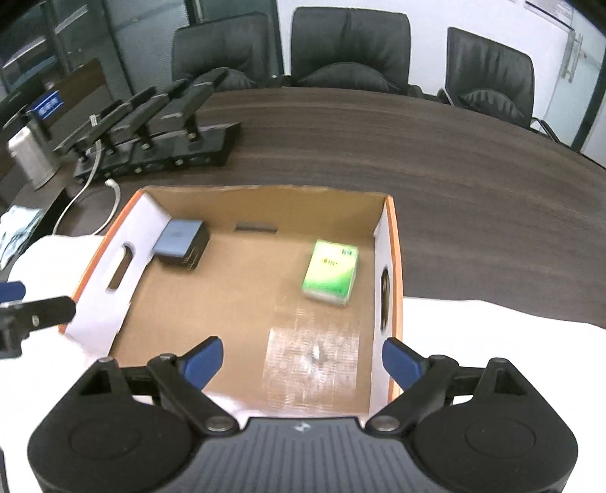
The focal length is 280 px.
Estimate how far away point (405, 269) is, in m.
0.32
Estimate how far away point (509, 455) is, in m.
0.04
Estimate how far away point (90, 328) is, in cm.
24.0
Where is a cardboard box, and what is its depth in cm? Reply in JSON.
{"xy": [299, 355], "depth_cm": 26.9}
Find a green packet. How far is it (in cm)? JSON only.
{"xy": [331, 271], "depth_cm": 29.6}
